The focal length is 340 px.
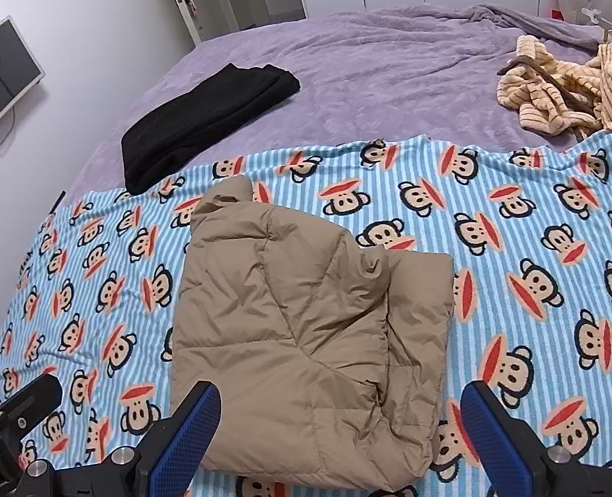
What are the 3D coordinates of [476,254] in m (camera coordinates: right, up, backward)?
(0.241, -0.003, -0.438)

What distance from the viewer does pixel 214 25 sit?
189.5 cm

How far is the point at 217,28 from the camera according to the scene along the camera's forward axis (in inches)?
75.77

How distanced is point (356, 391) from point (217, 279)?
18.9 centimetres

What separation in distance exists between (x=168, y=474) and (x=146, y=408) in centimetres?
39.9

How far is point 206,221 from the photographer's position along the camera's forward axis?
425 millimetres

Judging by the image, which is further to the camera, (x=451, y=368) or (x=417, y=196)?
(x=417, y=196)

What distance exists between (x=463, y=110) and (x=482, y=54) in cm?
37.3

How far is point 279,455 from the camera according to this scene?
25.1 centimetres

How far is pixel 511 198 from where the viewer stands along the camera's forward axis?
1.574ft

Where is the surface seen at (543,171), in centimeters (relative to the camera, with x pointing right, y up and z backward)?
(41.6, 15.5, -48.7)

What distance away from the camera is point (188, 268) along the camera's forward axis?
15.33 inches

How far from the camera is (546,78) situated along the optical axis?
21.73 inches

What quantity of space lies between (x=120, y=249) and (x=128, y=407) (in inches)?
12.21

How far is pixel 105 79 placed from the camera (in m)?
1.45

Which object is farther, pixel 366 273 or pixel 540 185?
pixel 540 185

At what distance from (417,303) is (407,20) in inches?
44.59

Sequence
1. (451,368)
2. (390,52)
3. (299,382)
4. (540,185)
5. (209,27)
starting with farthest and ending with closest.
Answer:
(209,27) > (390,52) > (540,185) > (451,368) > (299,382)

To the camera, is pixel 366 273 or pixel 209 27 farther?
pixel 209 27

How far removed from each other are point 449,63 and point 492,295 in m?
0.70

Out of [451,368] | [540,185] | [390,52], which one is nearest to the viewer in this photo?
[451,368]

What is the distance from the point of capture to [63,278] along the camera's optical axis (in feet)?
1.99

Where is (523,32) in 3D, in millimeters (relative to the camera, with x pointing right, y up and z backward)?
(747, 835, -856)
